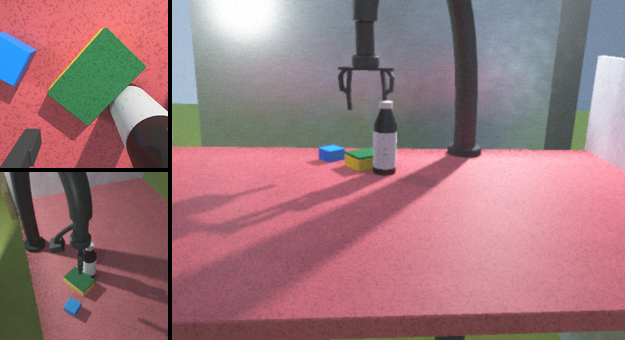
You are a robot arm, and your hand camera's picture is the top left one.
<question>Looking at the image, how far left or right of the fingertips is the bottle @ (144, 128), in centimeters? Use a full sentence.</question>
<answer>To be in line with the bottle @ (144, 128), the fingertips should slide 3.5 cm to the right.</answer>
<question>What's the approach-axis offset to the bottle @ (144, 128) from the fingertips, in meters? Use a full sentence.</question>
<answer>Looking down the gripper's axis, the fingertips are behind the bottle @ (144, 128) by 0.028 m.</answer>
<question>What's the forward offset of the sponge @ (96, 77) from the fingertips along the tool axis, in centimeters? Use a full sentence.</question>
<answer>Only counting the approach direction, the sponge @ (96, 77) is forward of the fingertip plane by 10.0 cm.</answer>
